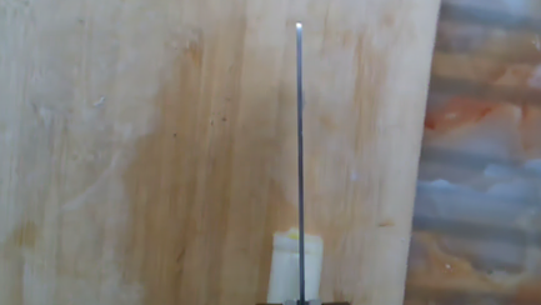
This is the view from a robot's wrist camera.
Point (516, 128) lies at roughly 31.0 centimeters from the camera.
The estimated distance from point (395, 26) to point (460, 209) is 11.0 centimeters.
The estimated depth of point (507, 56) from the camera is 30.7 centimeters.
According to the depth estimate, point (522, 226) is 31.5 centimeters from the camera.
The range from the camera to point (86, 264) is 29.4 centimeters.
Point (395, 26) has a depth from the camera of 28.6 centimeters.
